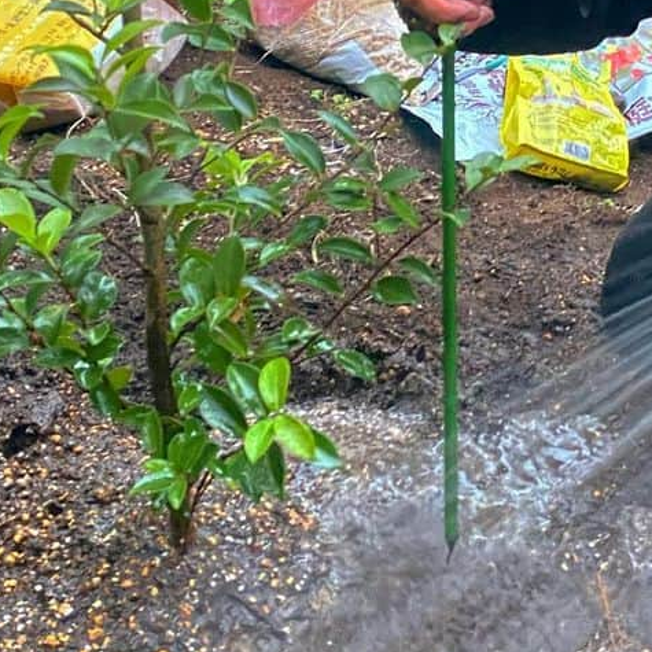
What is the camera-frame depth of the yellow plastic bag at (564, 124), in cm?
308.3
